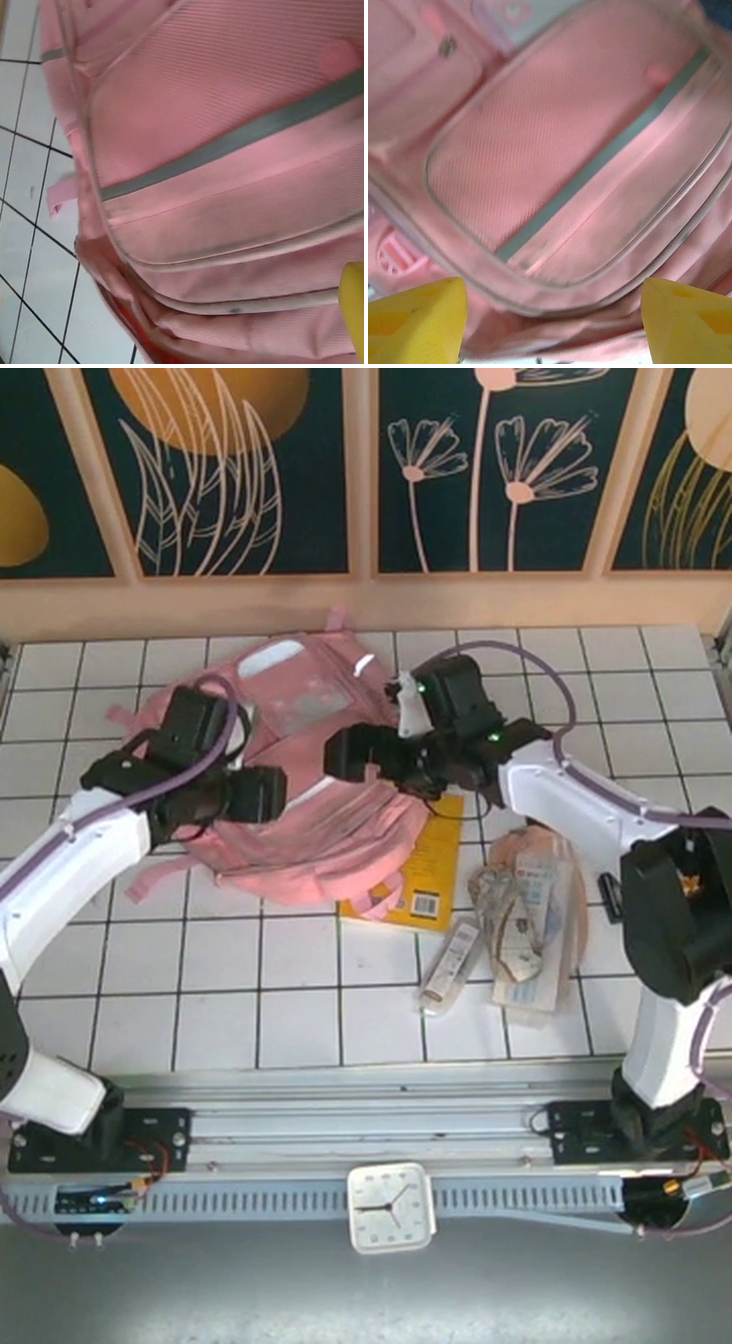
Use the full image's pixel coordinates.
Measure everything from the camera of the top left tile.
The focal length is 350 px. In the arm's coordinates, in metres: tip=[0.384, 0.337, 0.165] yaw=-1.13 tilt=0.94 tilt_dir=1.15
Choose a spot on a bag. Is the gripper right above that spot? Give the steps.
Bag: at (257, 144)
Spot straight below the gripper: (283, 260)
Gap right in the image ≈ -0.006 m
Gap up in the image ≈ 0.051 m
Image right, in the arm's axes = (cos(yaw), sin(yaw)) = (cos(-1.13), sin(-1.13)) = (0.427, -0.904)
Image up, in the arm's axes = (-sin(yaw), cos(yaw)) = (0.904, 0.427)
Move = gap right × image right + gap up × image up = -0.006 × (0.427, -0.904) + 0.051 × (0.904, 0.427) = (0.044, 0.027) m
Goal = tip + move = (0.384, 0.337) + (0.044, 0.027) = (0.428, 0.364) m
Length of the move = √(0.044² + 0.027²) = 0.052 m
Lined up (within 0.02 m)? 0.052 ≥ 0.02, so no
